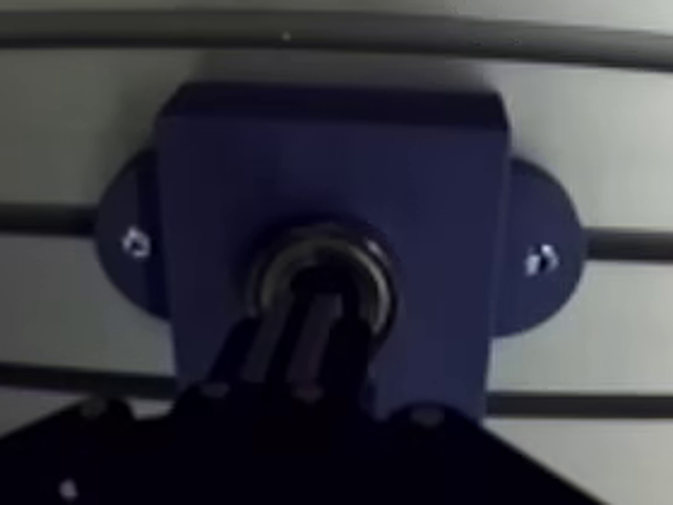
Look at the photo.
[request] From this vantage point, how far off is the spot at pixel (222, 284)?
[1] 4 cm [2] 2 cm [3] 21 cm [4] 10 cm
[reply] [3] 21 cm
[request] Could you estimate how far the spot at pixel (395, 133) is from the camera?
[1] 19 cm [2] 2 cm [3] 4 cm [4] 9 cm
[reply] [1] 19 cm
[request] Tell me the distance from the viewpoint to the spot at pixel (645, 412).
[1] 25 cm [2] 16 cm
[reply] [1] 25 cm
